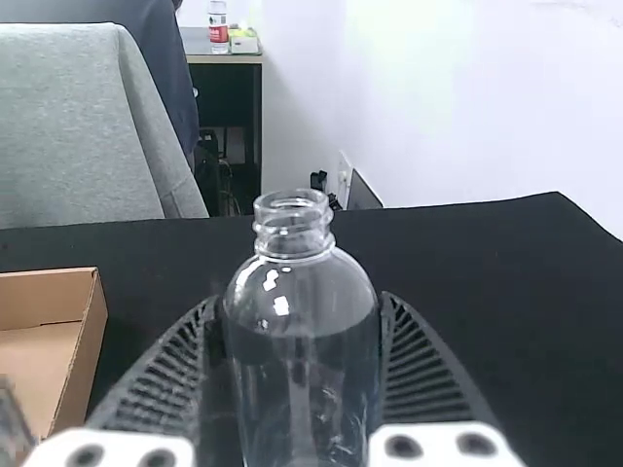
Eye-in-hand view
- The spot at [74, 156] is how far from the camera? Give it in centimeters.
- That's 50.1 cm.
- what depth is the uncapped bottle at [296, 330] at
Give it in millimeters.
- Depth: 108 mm.
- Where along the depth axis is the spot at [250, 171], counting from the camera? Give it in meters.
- Its depth is about 1.510 m.
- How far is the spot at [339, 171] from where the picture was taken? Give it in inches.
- Roughly 51.8 in.
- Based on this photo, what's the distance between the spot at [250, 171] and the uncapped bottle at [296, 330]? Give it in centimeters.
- Around 143.1 cm.
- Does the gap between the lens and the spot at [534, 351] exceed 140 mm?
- Yes
